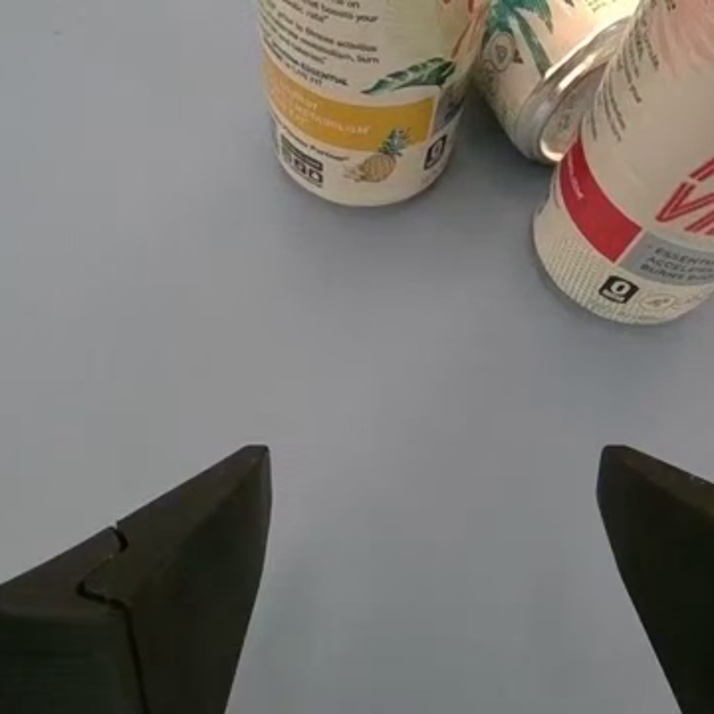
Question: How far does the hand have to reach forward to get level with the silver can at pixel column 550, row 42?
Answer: about 9.1 cm

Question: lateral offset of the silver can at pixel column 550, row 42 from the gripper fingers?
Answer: right: 3.5 cm

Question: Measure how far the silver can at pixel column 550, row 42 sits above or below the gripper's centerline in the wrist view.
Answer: up: 7.7 cm

